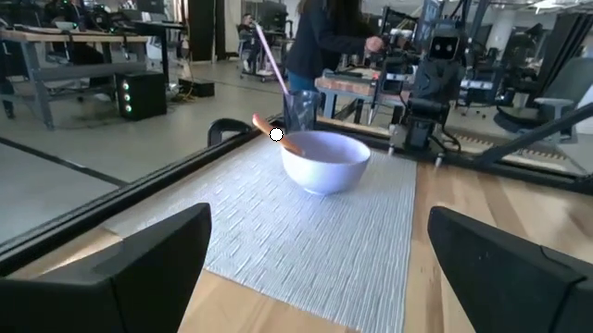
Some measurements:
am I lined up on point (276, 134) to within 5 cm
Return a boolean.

False

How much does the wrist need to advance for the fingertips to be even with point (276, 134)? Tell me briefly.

Along the tool axis, point (276, 134) sits beyond the tool tip by 40.4 cm.

